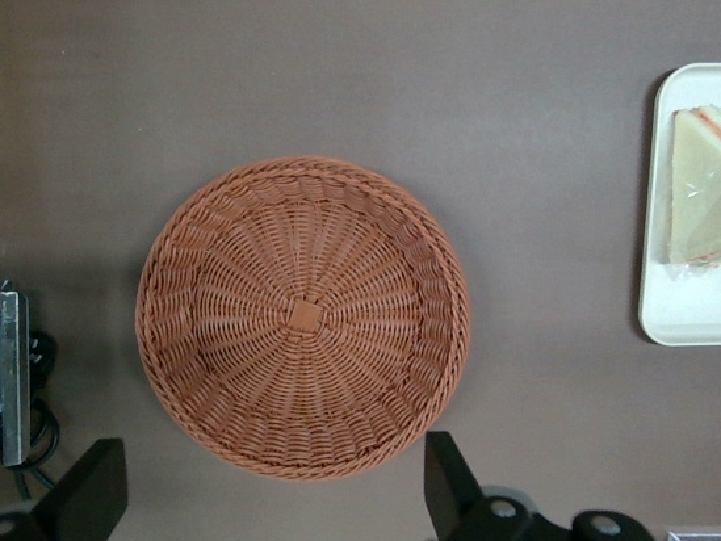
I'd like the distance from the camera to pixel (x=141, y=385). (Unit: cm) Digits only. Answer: 50.5
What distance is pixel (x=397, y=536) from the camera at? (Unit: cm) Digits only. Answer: 53.8
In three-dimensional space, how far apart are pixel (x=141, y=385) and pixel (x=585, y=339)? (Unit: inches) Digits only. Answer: 17.6
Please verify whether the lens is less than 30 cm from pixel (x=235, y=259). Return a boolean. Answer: false
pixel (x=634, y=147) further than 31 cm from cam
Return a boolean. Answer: true
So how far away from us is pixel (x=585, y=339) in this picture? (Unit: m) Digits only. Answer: 0.512
